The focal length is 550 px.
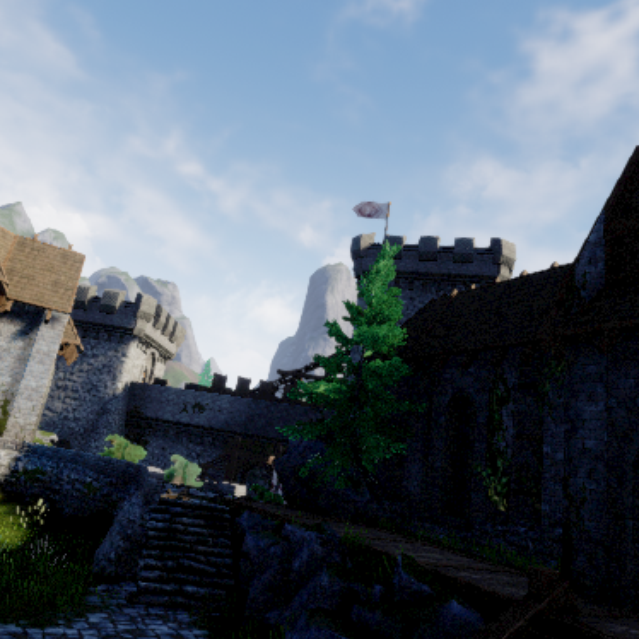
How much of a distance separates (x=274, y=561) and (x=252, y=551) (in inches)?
33.0

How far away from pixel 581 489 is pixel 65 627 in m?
10.1

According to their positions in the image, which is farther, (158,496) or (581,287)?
(158,496)

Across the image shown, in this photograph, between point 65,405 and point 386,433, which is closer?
point 386,433

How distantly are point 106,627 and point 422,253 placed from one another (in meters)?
32.9

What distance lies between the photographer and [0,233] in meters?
23.6

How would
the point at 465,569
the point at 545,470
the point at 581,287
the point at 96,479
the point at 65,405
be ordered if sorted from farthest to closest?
the point at 65,405 → the point at 96,479 → the point at 545,470 → the point at 581,287 → the point at 465,569

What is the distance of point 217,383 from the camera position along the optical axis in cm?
4438

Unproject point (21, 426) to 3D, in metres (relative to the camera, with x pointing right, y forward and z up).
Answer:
(-11.94, 22.13, -4.18)

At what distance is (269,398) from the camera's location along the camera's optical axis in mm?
43222

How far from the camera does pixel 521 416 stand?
16.5 meters

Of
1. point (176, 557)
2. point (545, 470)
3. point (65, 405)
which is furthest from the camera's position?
point (65, 405)

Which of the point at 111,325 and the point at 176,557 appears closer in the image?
the point at 176,557

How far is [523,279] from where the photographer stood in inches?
770

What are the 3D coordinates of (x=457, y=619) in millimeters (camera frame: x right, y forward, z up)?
(2014, 8436, -4370)

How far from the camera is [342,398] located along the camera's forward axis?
1933 centimetres

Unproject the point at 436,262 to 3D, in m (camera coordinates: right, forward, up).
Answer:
(8.48, 39.69, 4.30)

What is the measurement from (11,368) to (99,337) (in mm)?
22208

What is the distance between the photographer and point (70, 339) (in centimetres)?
2377

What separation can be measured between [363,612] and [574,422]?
5.73 meters

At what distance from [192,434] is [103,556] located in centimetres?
2877

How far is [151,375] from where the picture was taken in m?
49.7

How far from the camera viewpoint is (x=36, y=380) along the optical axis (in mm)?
22576
